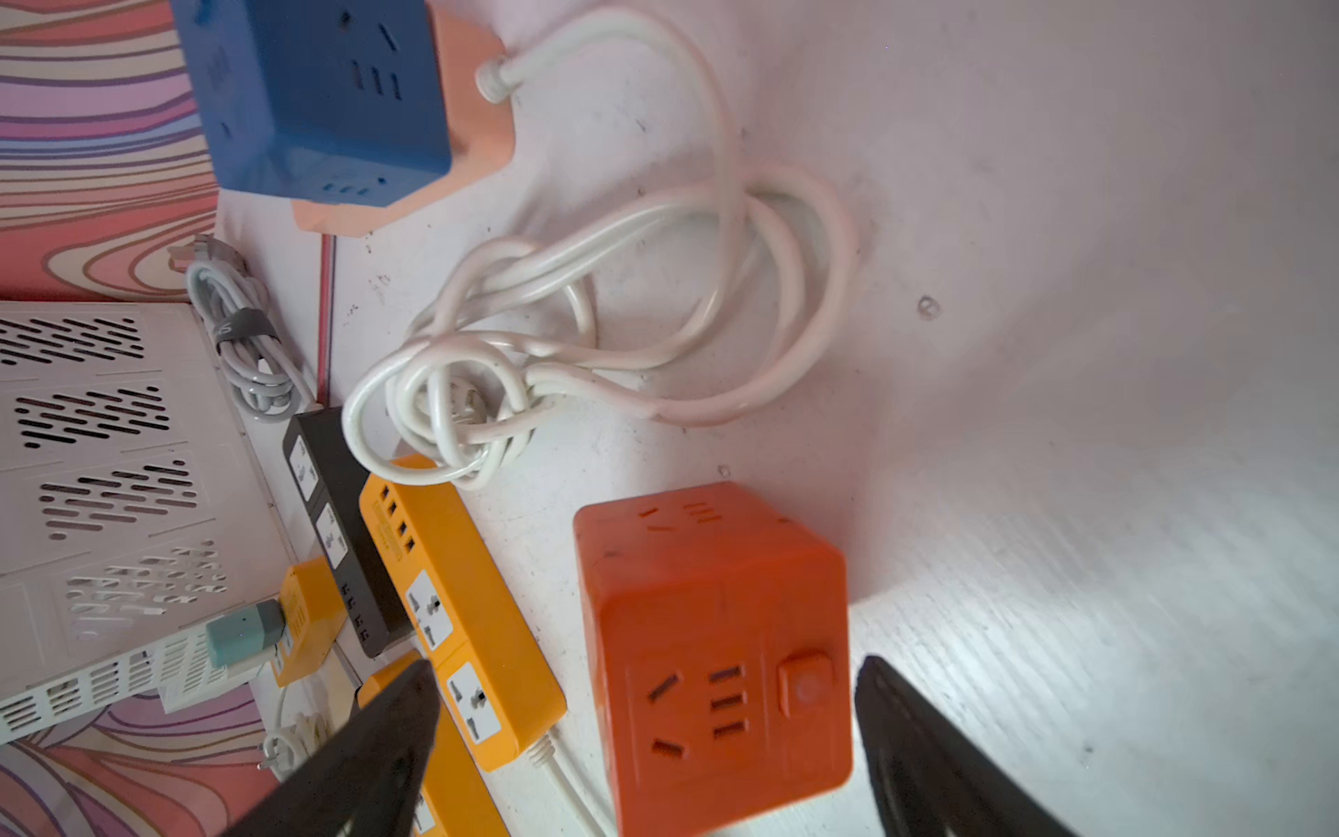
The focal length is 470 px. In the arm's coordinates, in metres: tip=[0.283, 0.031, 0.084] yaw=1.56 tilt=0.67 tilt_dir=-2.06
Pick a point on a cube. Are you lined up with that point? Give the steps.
Cube: at (717, 651)
Spot straight below the gripper: (664, 672)
Gap right in the image ≈ 0.008 m
Gap up in the image ≈ 0.002 m
Image right, in the arm's axes = (cos(yaw), sin(yaw)) = (cos(1.56), sin(1.56)) = (0.011, 1.000)
Image up, in the arm's axes = (-sin(yaw), cos(yaw)) = (-1.000, 0.011)
Move = gap right × image right + gap up × image up = 0.008 × (0.011, 1.000) + 0.002 × (-1.000, 0.011) = (-0.002, 0.008) m
New position = tip + move = (0.283, 0.031) + (-0.002, 0.008) = (0.281, 0.039) m
Length of the move = √((-0.002)² + 0.008²) = 0.008 m
Lined up (within 0.02 m)? 0.008 < 0.02, so yes
